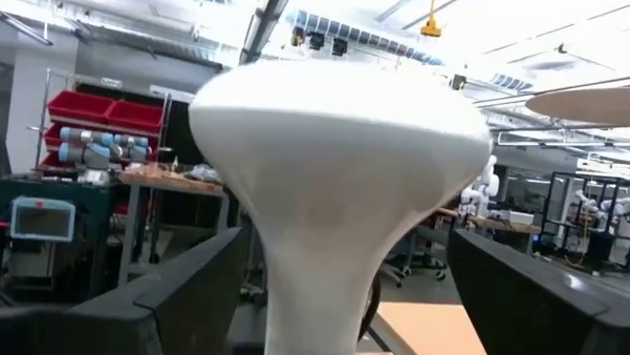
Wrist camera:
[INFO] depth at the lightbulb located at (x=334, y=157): 8.6 cm
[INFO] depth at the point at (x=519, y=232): 314.3 cm
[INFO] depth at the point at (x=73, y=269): 193.6 cm
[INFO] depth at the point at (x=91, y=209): 185.2 cm
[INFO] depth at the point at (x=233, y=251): 9.2 cm
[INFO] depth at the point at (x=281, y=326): 11.4 cm
